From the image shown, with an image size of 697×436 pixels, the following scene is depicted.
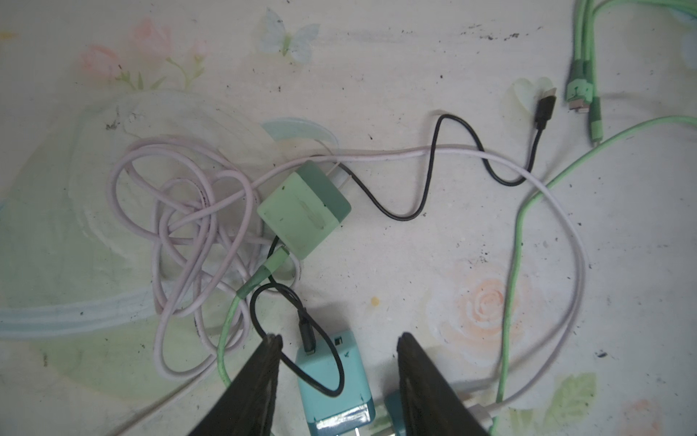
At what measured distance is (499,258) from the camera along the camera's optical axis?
18.5cm

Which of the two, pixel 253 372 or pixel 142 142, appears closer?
pixel 253 372

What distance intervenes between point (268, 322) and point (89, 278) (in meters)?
0.120

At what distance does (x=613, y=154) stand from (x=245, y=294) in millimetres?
295

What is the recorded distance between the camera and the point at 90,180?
0.164 meters

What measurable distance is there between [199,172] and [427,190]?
0.149 m

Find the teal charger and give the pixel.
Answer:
[334, 380]

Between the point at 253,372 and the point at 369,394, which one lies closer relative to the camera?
the point at 253,372

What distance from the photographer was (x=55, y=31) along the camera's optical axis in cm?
16.7

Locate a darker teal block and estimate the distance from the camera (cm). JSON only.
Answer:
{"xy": [392, 405], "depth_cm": 16.3}

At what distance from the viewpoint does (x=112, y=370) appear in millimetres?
160

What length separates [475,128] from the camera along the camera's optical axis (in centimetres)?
18.8

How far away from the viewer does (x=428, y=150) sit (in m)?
0.181

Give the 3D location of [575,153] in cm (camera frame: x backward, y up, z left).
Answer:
(-19.5, 4.2, -18.8)

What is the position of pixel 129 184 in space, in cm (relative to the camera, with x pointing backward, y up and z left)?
(-16.6, 1.6, 14.3)

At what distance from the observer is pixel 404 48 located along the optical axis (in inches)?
7.34

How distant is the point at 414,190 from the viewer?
0.597 ft

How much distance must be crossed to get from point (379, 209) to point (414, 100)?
0.083 metres

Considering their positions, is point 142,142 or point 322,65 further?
point 322,65
